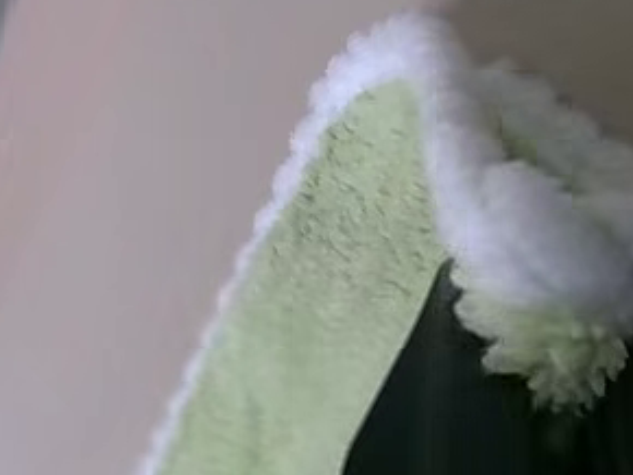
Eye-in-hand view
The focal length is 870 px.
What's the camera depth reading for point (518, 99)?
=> 9.8 cm
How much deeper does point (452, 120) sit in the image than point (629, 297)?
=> 2.2 cm
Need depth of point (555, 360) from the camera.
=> 6.5 cm
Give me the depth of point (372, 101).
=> 11.9 cm
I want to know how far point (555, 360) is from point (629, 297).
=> 0.9 cm
